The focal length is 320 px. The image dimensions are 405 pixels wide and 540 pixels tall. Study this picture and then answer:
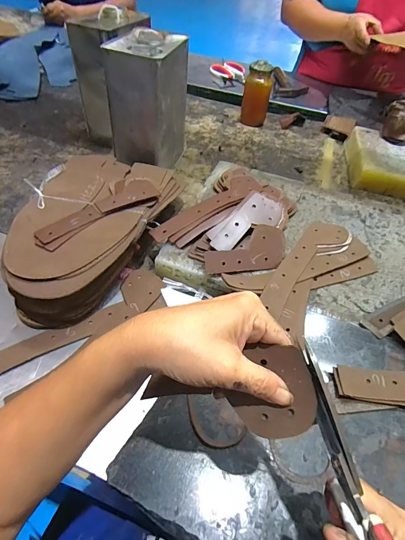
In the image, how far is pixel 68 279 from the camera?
395 mm

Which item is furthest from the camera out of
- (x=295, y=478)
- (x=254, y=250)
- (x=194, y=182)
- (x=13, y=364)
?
(x=194, y=182)

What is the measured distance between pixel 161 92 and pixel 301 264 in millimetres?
365

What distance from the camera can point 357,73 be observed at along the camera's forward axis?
988 millimetres

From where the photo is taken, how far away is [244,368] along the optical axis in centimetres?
19.7

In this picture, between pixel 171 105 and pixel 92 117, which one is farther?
pixel 92 117

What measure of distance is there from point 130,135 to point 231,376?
540mm

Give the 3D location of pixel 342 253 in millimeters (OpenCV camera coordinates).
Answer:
(214, -25, 492)

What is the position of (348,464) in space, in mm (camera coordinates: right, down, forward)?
(90, 120, 198)

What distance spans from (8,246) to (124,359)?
0.305 metres

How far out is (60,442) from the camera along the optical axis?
0.733 feet

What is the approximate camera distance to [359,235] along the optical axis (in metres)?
0.535

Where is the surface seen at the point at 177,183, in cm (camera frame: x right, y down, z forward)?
(-4.5, -15.6, 58.0)

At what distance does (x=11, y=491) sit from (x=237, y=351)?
18.6 centimetres

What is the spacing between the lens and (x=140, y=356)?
0.199 metres

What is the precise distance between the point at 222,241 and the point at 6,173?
0.487 metres

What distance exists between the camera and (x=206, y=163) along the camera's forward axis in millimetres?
728

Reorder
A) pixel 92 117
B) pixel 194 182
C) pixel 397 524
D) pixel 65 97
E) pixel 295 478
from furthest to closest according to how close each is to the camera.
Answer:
pixel 65 97 → pixel 92 117 → pixel 194 182 → pixel 295 478 → pixel 397 524

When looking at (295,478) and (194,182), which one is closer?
(295,478)

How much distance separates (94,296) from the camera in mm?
438

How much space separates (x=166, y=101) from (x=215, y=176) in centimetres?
15.4

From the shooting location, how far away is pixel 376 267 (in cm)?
48.9

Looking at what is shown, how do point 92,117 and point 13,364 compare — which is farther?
point 92,117
